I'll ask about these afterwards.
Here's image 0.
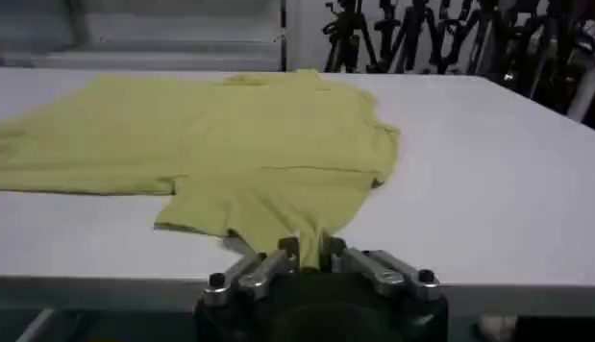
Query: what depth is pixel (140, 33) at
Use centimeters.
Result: 145.4 cm
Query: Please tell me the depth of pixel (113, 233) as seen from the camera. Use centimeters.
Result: 24.2 cm
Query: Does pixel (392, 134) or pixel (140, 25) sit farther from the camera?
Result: pixel (140, 25)
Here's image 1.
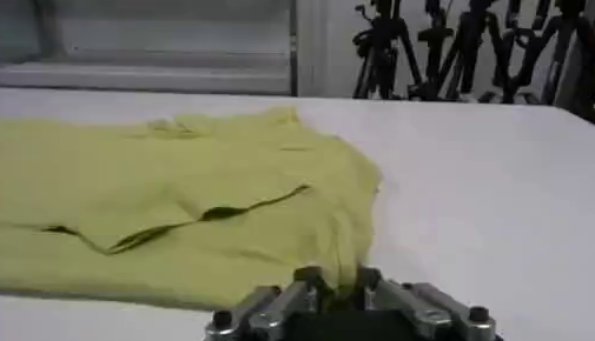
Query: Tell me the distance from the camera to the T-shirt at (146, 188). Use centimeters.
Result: 33.3 cm
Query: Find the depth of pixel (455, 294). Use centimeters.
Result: 22.1 cm
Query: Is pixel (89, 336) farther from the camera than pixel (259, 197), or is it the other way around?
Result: pixel (259, 197)
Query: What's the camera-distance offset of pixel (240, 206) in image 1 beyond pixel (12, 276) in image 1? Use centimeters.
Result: 7.2 cm
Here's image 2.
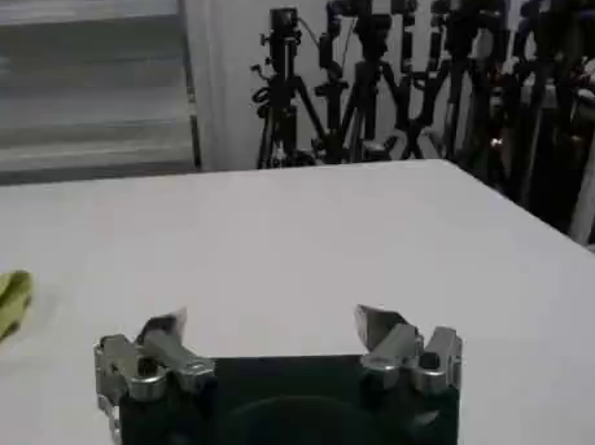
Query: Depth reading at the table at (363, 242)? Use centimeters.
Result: 48.5 cm
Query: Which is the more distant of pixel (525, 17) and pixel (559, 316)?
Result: pixel (525, 17)
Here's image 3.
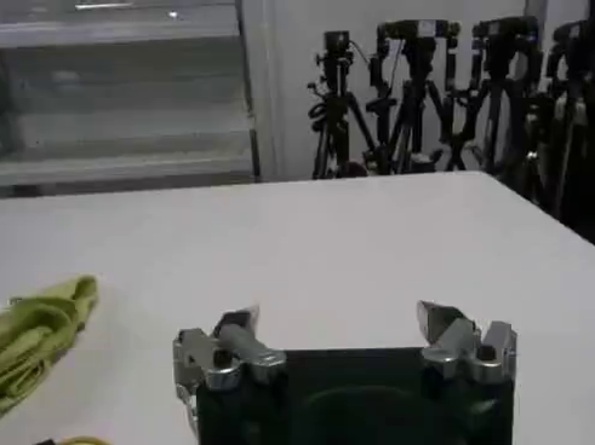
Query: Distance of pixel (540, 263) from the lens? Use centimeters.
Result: 41.6 cm
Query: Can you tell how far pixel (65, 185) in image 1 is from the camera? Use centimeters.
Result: 34.7 cm
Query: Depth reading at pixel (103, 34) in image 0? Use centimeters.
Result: 145.2 cm
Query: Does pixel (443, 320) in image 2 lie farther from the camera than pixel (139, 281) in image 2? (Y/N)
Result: N
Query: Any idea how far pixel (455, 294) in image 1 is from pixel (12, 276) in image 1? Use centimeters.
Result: 26.0 cm
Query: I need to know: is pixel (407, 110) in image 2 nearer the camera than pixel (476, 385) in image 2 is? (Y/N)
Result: N
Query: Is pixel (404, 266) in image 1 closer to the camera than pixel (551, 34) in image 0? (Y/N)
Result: Y
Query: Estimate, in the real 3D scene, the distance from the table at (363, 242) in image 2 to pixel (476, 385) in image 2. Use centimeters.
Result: 21.9 cm
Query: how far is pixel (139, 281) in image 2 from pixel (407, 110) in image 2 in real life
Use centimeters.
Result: 120.0 cm
